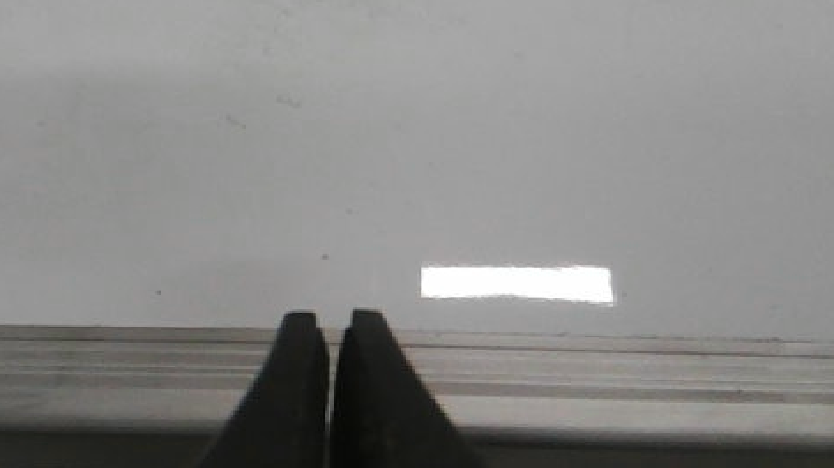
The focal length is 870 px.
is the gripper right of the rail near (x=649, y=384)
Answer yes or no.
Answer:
no
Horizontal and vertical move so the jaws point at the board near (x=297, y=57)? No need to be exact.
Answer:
6 mm left; 21 mm up
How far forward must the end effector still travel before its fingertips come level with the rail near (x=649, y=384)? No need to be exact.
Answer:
45 mm
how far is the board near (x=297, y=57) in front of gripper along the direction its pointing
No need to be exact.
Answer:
79 mm
